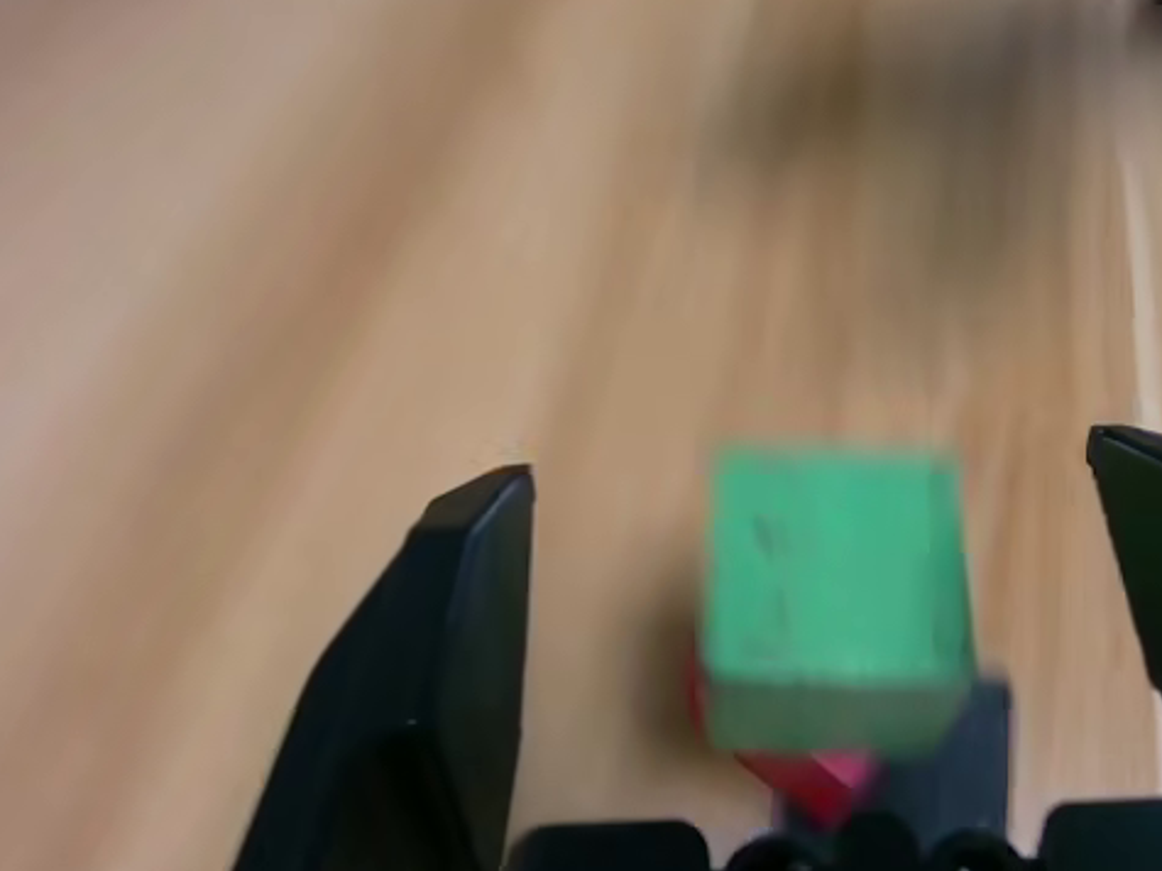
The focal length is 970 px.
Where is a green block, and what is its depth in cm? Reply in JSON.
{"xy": [837, 600], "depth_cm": 15.9}
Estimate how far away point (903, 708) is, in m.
0.163
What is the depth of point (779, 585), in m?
0.161
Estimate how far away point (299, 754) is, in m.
0.073
